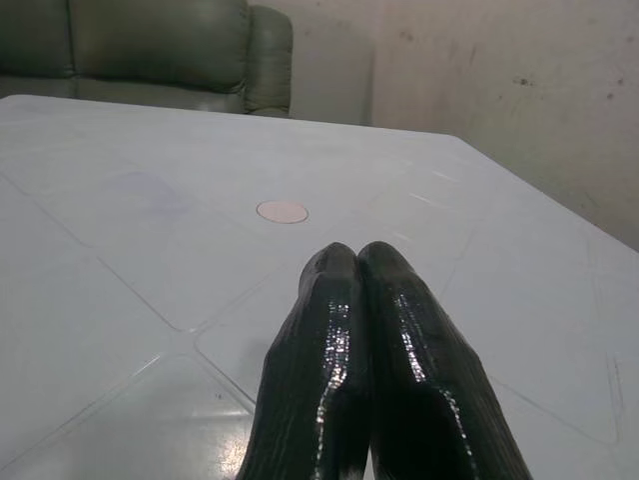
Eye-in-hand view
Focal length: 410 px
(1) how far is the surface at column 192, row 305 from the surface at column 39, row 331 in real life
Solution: 8.0 cm
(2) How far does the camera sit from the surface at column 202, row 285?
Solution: 27.3 cm
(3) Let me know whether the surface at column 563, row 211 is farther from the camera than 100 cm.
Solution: No
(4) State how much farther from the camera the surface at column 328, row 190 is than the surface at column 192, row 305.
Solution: 20.4 cm
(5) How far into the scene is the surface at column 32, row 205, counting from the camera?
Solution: 33.5 cm
